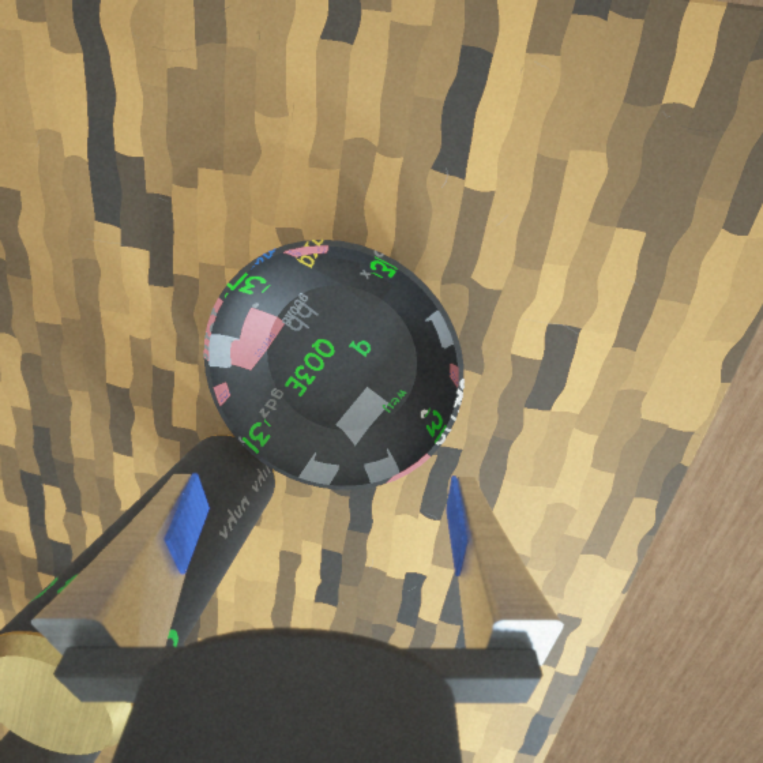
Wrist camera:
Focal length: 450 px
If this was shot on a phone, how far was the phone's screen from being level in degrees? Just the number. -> 23
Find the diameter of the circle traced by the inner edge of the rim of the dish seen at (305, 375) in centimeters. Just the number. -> 12
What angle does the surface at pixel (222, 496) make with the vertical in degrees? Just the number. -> 0
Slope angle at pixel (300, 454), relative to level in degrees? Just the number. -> 49
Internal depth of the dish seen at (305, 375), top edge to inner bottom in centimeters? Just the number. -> 2
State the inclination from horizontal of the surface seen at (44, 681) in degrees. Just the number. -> 0
